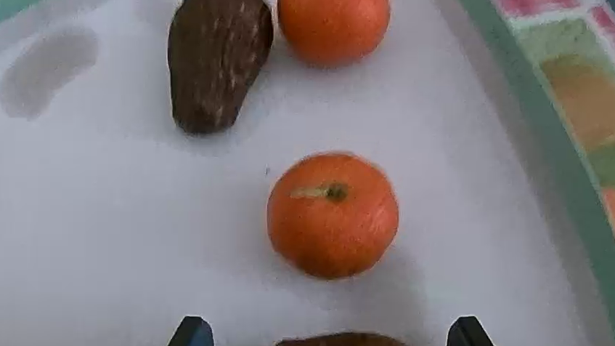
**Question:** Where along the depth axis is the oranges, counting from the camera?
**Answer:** 4.5 in.

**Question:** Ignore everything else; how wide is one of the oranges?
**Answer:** 1.4 in.

